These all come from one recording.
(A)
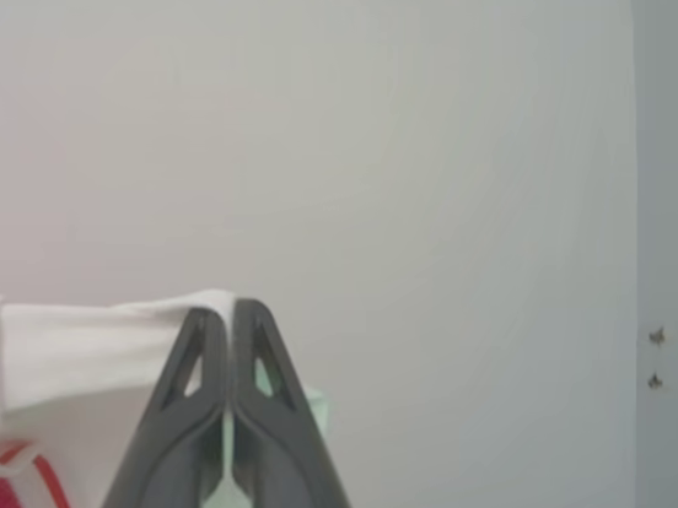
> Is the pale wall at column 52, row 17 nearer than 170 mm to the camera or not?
no
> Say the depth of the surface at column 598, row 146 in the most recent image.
Looks like 353 mm.
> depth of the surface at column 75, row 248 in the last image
Somewhere near 336 mm.
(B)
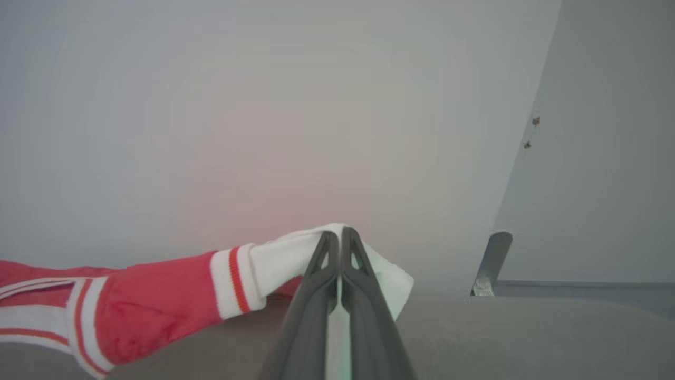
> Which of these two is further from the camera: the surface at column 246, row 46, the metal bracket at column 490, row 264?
The metal bracket at column 490, row 264.
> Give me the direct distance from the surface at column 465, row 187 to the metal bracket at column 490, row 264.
I get 188 mm.
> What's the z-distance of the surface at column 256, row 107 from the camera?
That's 343 mm.
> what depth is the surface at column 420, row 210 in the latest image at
Its depth is about 408 mm.
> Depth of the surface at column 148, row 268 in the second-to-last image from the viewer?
About 344 mm.
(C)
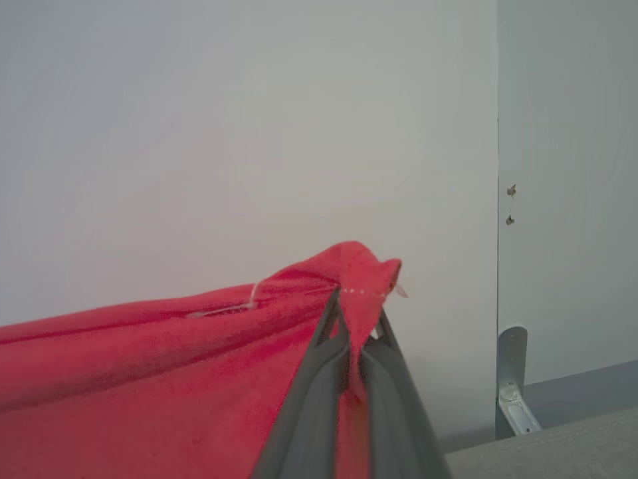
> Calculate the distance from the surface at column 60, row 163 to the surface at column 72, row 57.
Close to 83 mm.
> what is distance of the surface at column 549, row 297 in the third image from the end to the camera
The depth is 375 mm.
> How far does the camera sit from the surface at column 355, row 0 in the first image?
Approximately 318 mm.
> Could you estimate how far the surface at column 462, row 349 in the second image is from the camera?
Somewhere near 236 mm.
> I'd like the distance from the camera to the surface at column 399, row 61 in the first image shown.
Around 329 mm.
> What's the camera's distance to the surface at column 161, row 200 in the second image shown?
It's roughly 453 mm from the lens.
